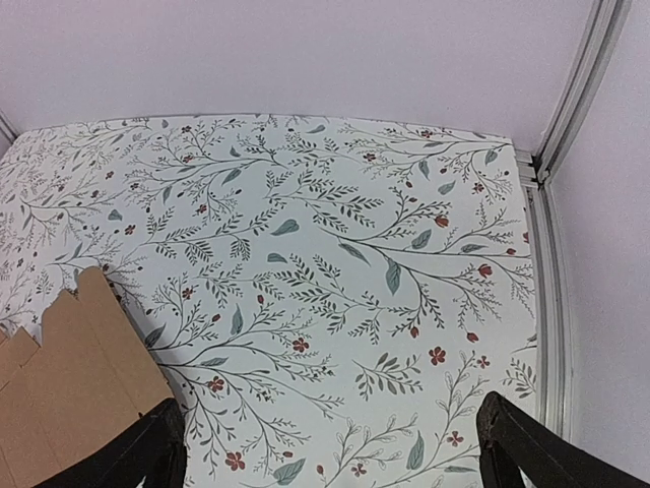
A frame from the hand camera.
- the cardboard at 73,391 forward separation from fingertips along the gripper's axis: 13.8 cm
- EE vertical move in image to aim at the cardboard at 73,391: down
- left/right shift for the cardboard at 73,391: left 29.0 cm
